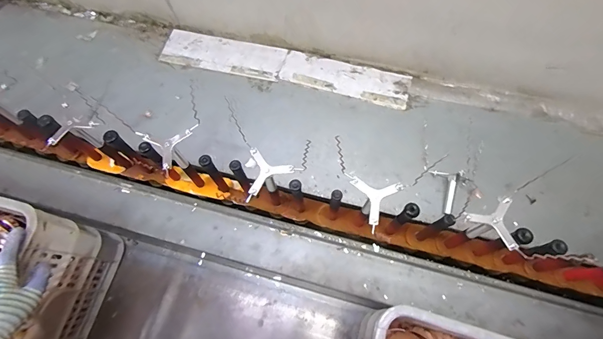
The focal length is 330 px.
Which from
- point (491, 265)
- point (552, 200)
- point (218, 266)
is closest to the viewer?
point (491, 265)

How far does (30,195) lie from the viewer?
66.0cm

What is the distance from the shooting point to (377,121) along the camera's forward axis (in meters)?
0.727

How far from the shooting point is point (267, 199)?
0.634 meters

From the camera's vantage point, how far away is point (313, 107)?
743 mm

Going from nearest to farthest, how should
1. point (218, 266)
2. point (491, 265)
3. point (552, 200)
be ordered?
point (491, 265) → point (552, 200) → point (218, 266)

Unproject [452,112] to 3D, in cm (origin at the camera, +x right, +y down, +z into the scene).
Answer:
(33.1, -12.5, 73.3)

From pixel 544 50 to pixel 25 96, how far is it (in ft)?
3.539

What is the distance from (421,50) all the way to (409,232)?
0.390m

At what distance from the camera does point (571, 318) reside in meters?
0.584

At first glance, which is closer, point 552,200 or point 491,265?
point 491,265

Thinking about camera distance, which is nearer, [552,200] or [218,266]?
[552,200]

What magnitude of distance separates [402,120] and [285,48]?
33.0cm

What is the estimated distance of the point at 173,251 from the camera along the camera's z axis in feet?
2.607

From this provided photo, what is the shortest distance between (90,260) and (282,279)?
0.399m

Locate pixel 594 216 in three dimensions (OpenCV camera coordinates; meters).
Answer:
(0.562, 0.090, 0.641)

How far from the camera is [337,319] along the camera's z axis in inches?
29.02

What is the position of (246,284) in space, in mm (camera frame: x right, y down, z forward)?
(-124, 261, 755)

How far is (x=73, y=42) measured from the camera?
0.827 m

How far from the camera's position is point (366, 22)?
0.677m

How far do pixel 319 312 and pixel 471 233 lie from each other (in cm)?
38.7

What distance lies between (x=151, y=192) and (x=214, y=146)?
152 mm
